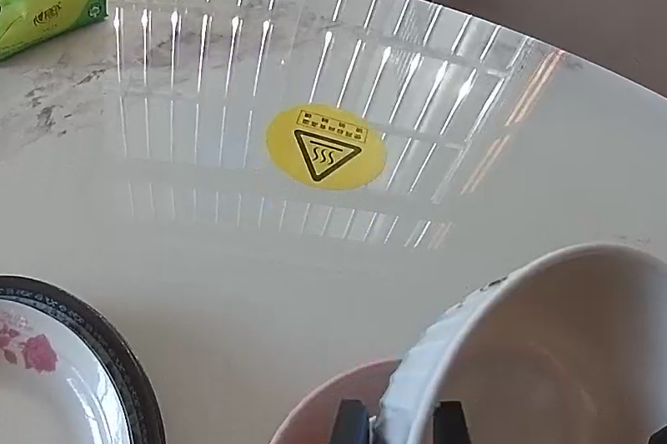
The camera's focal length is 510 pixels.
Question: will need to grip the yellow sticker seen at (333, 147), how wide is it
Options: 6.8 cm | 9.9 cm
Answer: 9.9 cm

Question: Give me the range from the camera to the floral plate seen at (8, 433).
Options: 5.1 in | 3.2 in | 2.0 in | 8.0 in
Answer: 8.0 in

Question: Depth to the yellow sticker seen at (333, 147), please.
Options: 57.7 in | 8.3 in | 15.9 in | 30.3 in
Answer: 15.9 in

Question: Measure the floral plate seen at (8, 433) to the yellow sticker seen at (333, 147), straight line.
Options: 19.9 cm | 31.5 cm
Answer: 31.5 cm

